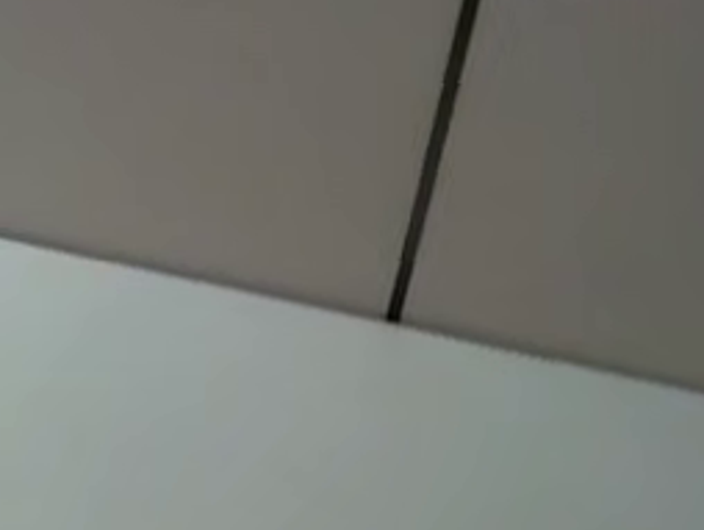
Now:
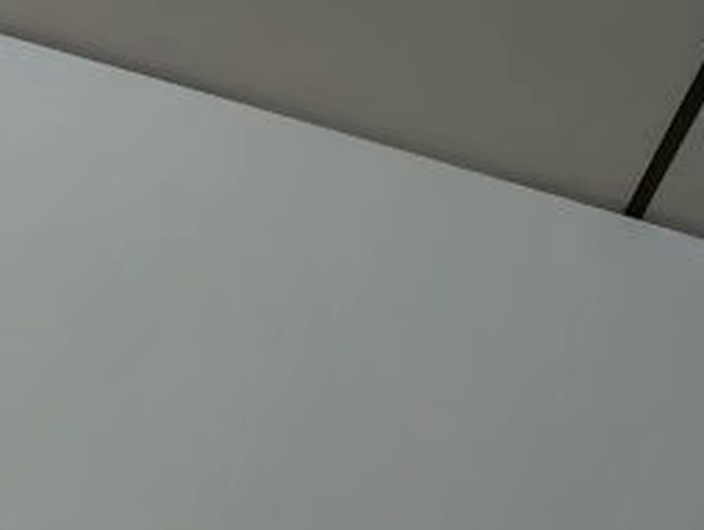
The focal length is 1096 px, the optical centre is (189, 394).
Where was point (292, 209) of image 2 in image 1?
[113, 404]
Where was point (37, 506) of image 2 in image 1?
out of view
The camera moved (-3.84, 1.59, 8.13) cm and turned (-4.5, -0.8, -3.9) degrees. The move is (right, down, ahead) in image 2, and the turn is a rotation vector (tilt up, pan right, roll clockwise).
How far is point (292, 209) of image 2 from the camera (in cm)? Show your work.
Same point in image 1: (113, 404)
Lens distortion: small
Corrected for the turn = (113, 404) rotated by (4.5, 0.8, 3.9) degrees = (131, 313)
Shift in x = 131 - 292 = -161 px
Pixels from centre = 131 - 189 = -58 px
Depth = (focal length × move right - pixels from centre × move ahead) / shift = (1096 × (-3.84) - (-58) × 8.13) / (-161) = (-4208.64 - (-471.54)) / (-161) = -3737.1 / (-161) = 23.2 cm
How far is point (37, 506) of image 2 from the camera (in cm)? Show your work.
Same point in image 1: out of view, so can't triangulate
Estimated depth ≈ 20.1 cm
